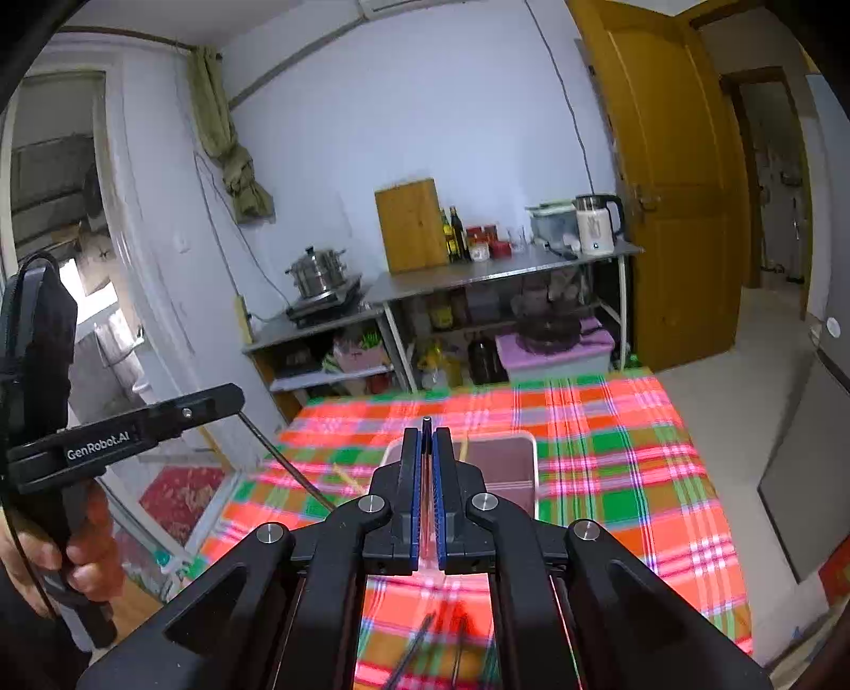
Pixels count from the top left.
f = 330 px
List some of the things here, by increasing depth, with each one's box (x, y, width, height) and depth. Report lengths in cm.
1. electric kettle: [574, 194, 52, 62]; 108.8 cm
2. clear plastic container: [527, 201, 52, 47]; 129.2 cm
3. purple storage box: [496, 317, 118, 65]; 129.4 cm
4. black frying pan: [517, 314, 87, 41]; 136.1 cm
5. stainless steel pot: [285, 246, 61, 53]; 139.5 cm
6. wooden cutting board: [375, 178, 73, 95]; 151.1 cm
7. clear plastic container: [465, 285, 36, 38]; 158.8 cm

